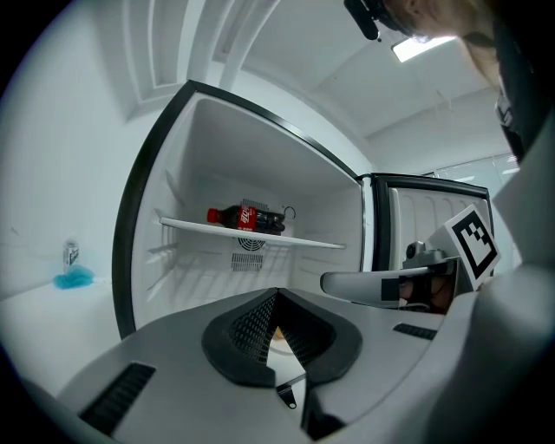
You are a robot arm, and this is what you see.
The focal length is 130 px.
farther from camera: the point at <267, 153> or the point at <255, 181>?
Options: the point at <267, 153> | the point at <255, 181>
the point at <255, 181>
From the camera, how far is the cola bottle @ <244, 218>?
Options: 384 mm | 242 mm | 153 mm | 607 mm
242 mm
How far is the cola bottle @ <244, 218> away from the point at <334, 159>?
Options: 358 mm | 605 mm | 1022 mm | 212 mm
212 mm
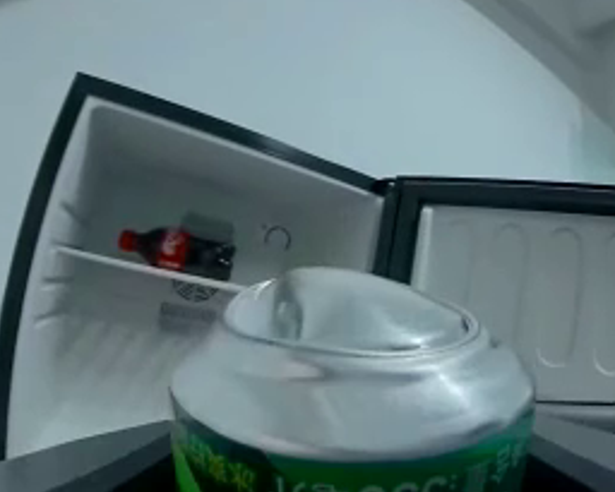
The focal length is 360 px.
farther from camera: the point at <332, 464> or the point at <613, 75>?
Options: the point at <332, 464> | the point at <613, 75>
the point at <613, 75>
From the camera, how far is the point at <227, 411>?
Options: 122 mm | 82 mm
82 mm
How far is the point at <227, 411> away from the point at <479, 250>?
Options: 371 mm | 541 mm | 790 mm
371 mm
